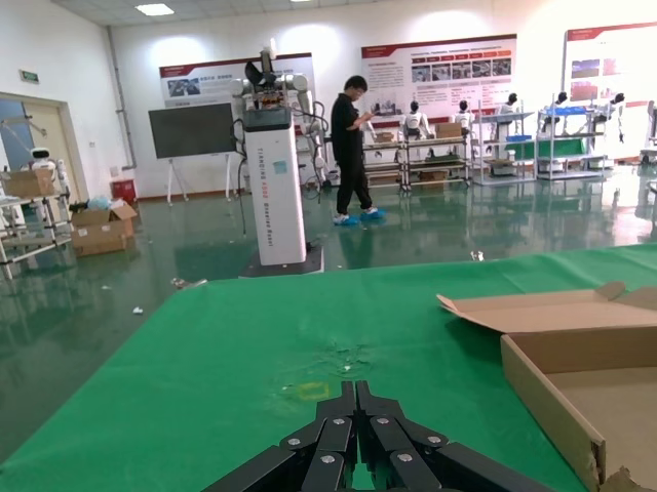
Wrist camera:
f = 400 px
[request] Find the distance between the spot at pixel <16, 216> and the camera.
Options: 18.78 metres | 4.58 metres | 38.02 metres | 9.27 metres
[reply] 4.58 metres
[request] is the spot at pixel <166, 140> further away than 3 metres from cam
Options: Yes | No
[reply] Yes
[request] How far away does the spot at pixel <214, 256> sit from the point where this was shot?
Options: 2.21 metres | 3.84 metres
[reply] 3.84 metres
